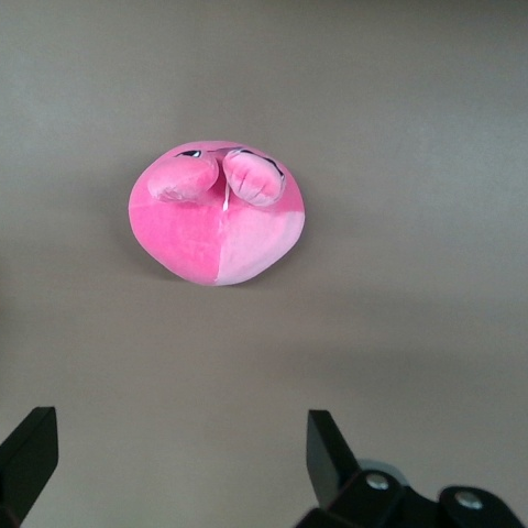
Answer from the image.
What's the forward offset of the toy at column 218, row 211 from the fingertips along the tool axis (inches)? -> Approximately 9.0 inches.
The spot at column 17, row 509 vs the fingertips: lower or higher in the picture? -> Lower.
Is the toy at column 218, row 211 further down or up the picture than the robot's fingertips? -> Up.
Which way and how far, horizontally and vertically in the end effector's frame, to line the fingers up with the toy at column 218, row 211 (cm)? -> Right: 1.6 centimeters, then up: 8.2 centimeters.
